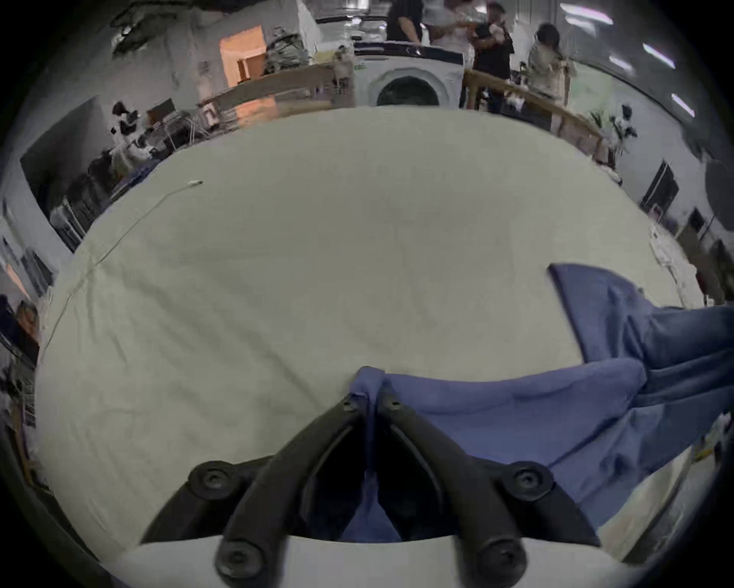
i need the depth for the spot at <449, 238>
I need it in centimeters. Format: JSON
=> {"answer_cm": 17.1}
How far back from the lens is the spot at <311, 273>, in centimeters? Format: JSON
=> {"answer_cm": 15.4}
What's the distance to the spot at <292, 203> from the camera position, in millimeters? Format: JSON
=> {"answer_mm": 193}
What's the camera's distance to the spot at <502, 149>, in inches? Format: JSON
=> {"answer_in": 12.4}
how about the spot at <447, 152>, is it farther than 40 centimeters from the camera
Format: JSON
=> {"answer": false}
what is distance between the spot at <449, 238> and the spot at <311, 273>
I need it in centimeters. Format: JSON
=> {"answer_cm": 11.5}
